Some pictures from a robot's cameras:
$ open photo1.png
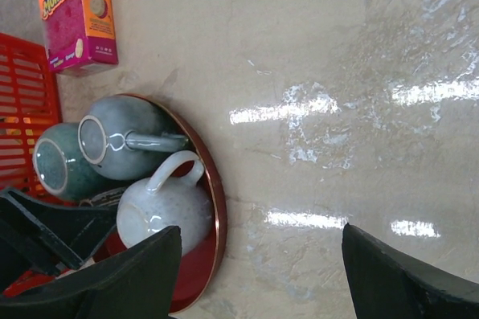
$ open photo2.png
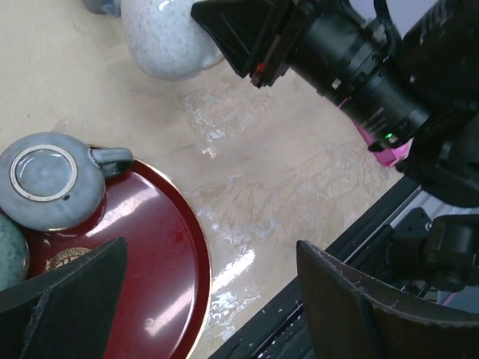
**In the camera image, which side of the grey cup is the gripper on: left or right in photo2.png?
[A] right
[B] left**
[A]

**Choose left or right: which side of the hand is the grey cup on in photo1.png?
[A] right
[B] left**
[B]

